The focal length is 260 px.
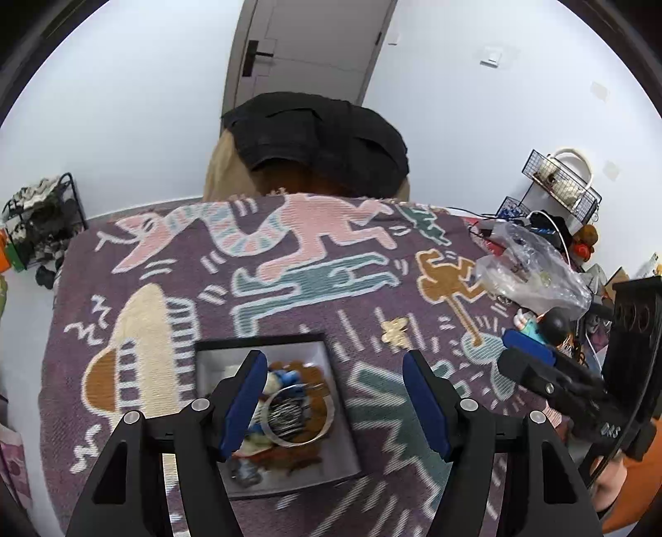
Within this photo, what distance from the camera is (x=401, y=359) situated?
0.269 meters

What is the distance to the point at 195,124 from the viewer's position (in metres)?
1.081

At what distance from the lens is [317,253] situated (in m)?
0.353

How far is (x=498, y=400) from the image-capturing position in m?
0.256

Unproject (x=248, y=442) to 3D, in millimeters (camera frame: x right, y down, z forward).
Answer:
(-58, 106, 145)

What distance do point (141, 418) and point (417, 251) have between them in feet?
1.413

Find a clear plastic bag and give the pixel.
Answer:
(534, 268)

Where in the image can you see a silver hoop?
(327, 428)

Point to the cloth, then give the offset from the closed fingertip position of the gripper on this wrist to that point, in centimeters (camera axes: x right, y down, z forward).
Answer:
[290,255], offset (-5.7, -7.7, 20.5)

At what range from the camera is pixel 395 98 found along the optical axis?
1.131 m

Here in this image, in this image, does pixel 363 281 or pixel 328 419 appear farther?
pixel 363 281

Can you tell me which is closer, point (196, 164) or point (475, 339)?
point (475, 339)

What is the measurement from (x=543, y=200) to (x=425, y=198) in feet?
2.002

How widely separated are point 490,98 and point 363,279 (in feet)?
3.358

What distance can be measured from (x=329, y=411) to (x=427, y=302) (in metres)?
0.232

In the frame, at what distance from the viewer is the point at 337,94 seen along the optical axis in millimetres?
1291

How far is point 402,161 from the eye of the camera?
60.4 cm

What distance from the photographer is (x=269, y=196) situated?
370 millimetres

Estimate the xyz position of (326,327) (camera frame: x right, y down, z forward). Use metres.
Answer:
(-0.008, 0.044, 0.275)

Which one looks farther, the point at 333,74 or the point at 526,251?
the point at 333,74
